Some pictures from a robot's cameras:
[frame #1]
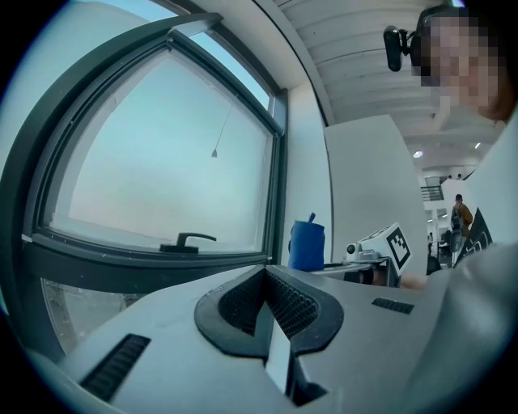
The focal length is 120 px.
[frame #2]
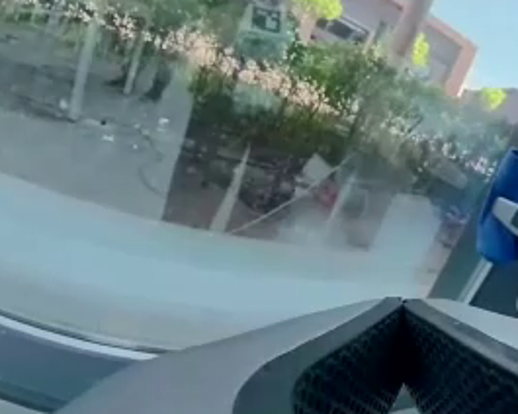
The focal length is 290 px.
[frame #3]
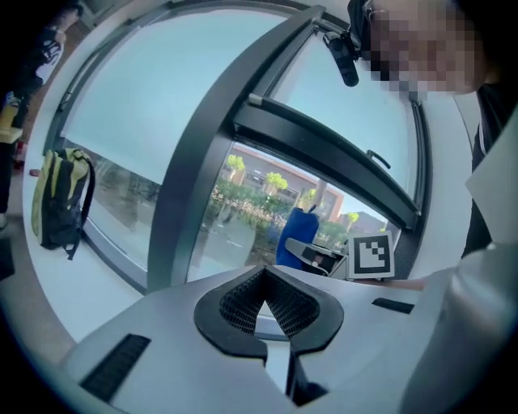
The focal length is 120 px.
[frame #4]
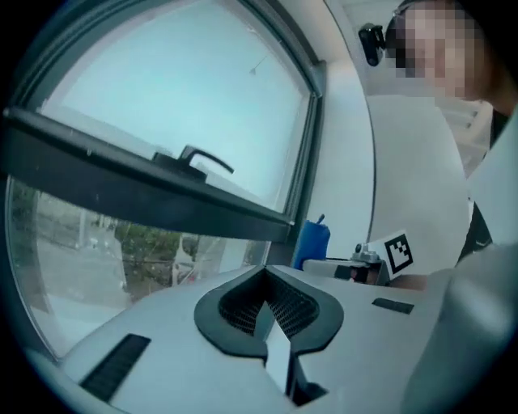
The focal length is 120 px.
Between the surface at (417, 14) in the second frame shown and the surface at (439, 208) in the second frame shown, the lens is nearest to the surface at (417, 14) in the second frame shown.
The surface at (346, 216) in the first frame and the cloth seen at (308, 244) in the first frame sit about 487 mm from each other.
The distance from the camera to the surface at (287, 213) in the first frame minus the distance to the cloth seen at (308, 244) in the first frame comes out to 545 mm.
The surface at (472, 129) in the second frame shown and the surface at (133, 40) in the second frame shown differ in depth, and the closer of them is the surface at (133, 40) in the second frame shown.
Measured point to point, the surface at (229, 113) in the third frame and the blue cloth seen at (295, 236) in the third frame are 297 mm apart.
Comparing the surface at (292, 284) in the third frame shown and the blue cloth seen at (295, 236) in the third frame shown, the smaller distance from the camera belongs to the surface at (292, 284) in the third frame shown.
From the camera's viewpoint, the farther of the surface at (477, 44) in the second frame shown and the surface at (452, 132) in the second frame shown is the surface at (452, 132) in the second frame shown.
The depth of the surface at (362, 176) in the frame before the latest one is 306 mm.
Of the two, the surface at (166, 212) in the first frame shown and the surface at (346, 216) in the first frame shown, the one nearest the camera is the surface at (166, 212) in the first frame shown.
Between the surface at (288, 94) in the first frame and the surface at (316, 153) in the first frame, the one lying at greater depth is the surface at (288, 94) in the first frame.
